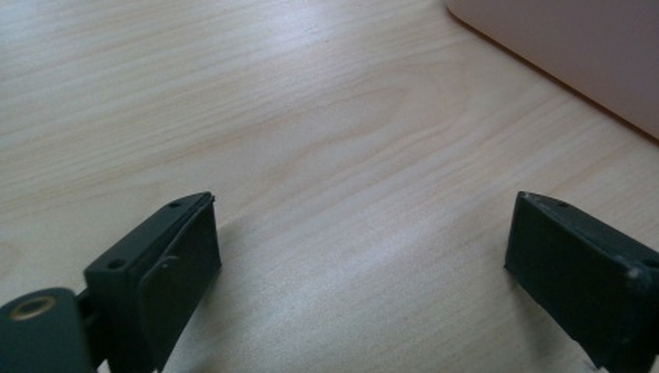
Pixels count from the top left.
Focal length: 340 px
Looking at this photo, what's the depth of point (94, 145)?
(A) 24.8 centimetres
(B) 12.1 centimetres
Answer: (B)
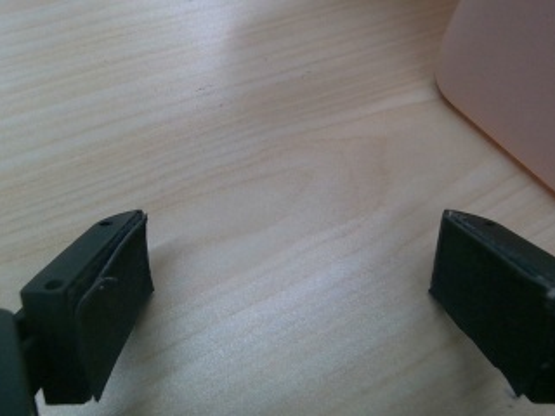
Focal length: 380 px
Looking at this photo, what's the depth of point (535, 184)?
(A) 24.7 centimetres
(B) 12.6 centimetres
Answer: (B)
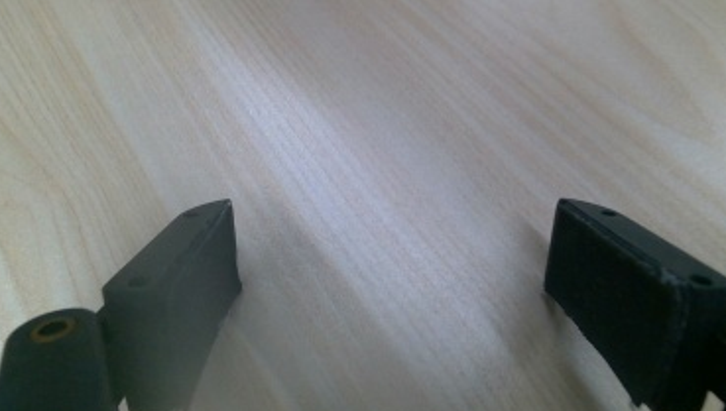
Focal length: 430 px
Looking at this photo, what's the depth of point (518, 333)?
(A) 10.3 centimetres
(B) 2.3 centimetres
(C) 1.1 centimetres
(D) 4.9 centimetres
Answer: (A)
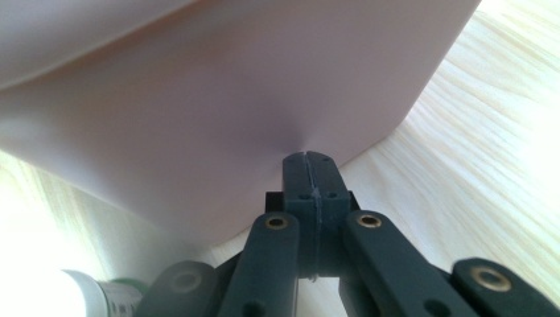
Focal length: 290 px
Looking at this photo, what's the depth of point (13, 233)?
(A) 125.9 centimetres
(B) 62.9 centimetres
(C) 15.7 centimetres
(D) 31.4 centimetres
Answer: (C)
